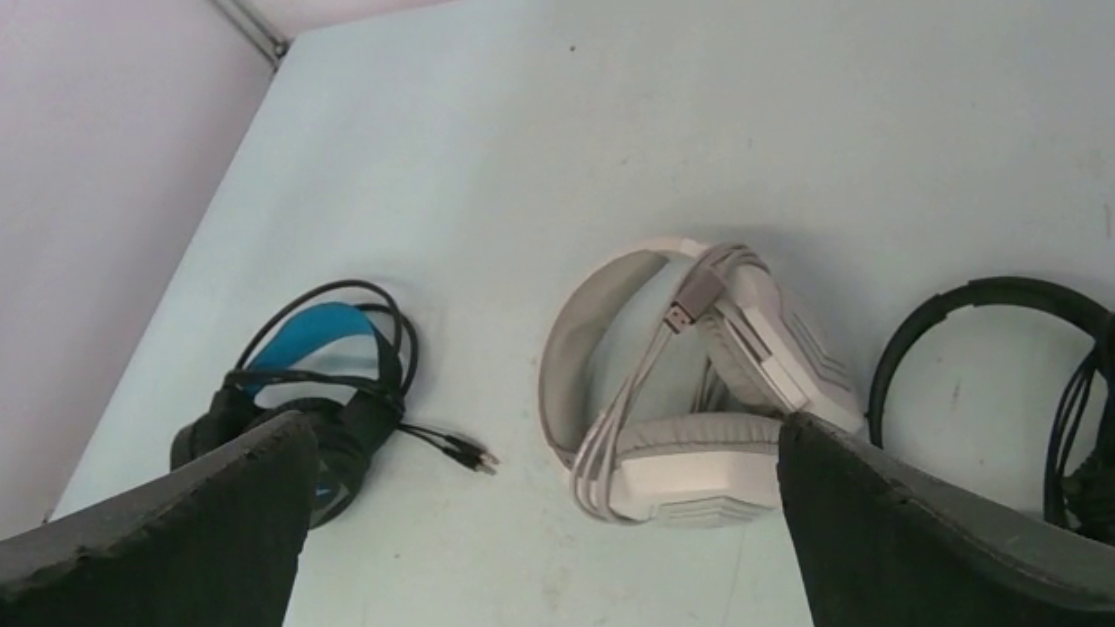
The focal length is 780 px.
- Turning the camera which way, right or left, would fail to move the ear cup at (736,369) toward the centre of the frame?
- left
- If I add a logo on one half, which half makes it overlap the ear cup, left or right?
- right
